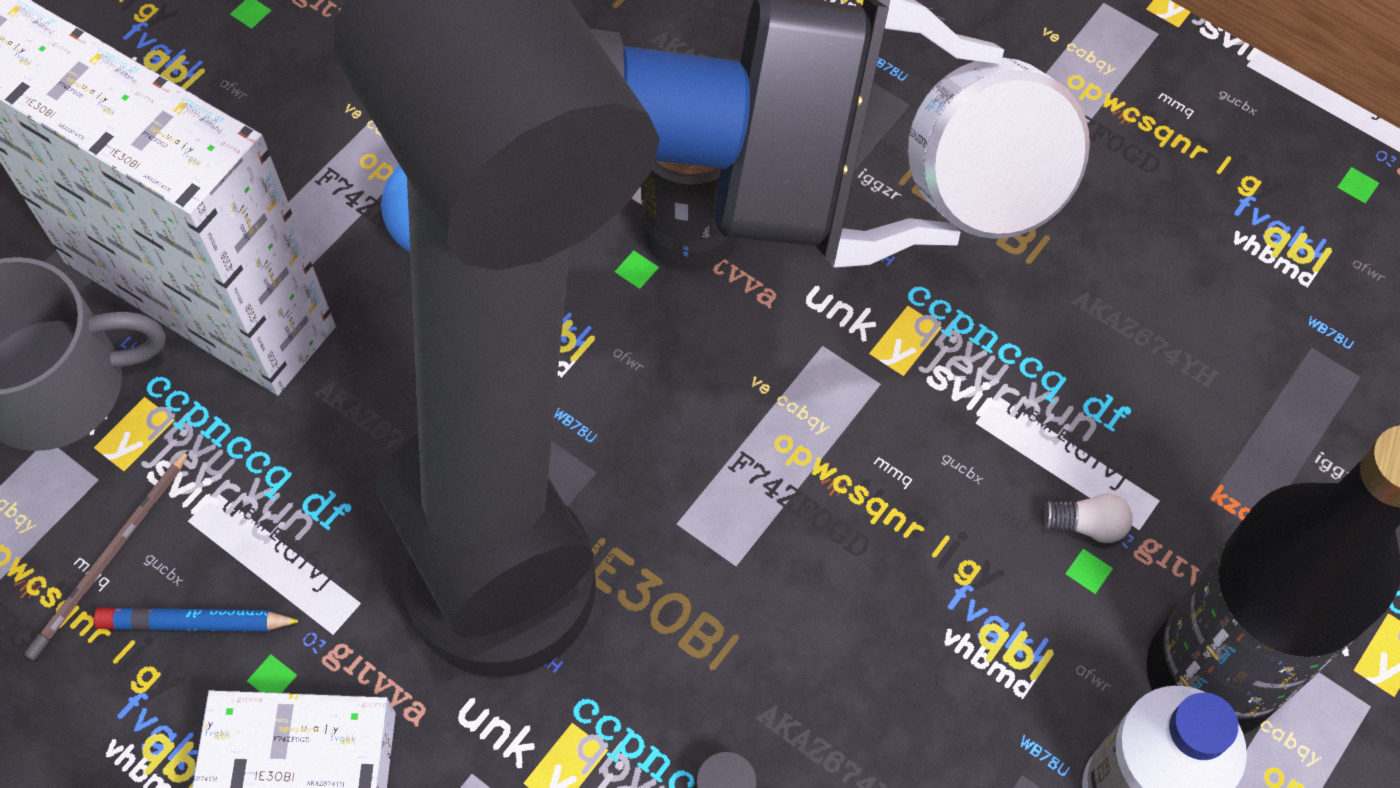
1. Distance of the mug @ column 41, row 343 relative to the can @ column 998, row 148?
60.4 centimetres.
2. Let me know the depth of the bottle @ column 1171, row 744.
84.5 centimetres.
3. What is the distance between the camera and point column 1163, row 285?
110.0 centimetres.
